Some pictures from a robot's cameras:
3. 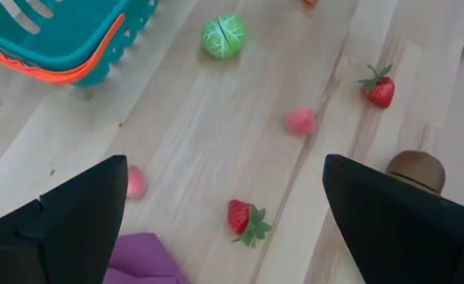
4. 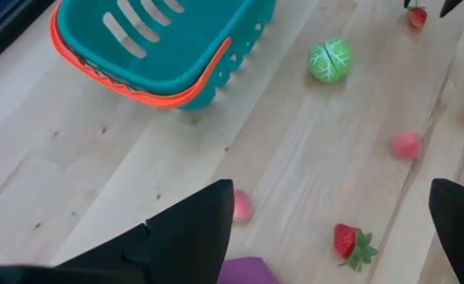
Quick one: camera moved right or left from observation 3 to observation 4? Left
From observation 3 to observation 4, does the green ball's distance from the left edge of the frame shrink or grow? Grow
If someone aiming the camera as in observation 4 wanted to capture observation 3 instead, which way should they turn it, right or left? Right
